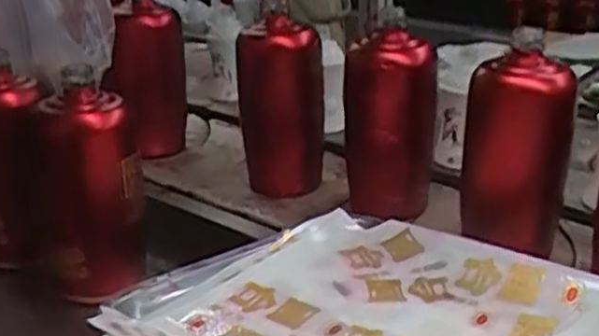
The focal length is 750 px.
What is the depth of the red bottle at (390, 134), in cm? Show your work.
Opposite edges: (389, 27), (389, 218)
Physical span ≈ 17.7 cm
Apparent span = 218 − 27 = 191 px
Distance from the camera = focal length × physical span ÷ apparent span = 750 × 17.7 ÷ 191 = 69.5 cm
